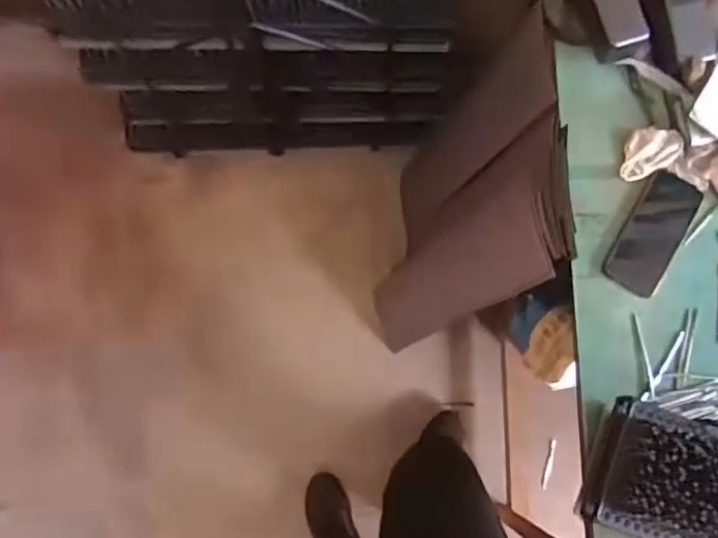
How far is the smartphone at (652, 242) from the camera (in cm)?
78.7
